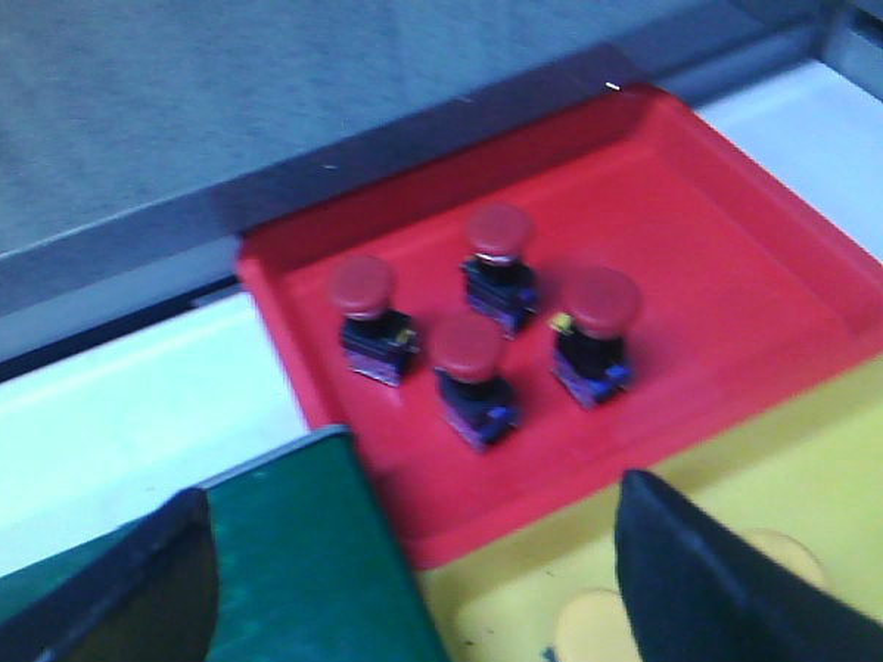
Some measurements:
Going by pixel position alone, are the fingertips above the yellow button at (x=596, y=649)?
yes
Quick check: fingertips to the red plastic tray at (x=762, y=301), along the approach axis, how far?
about 0.319m
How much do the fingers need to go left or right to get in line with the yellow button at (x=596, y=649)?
0.064m right
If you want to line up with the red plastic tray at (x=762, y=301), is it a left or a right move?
right
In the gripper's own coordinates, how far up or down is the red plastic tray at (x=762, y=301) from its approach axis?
0.062m down
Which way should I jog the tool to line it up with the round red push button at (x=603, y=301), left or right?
right
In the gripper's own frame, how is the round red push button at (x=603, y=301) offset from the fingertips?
0.091m right, 0.037m down and 0.240m forward
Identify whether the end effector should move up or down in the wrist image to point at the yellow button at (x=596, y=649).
down
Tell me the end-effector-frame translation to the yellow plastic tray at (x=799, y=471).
0.195m right, 0.123m down and 0.228m forward
